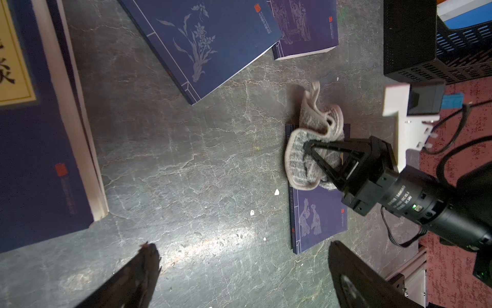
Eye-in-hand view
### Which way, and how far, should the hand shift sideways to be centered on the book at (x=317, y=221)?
The sideways correction needed to align the end effector with the book at (x=317, y=221) is 12.4 cm right.

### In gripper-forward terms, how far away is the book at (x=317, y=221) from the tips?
The along-axis distance from the fingertips to the book at (x=317, y=221) works out to 14.7 cm.

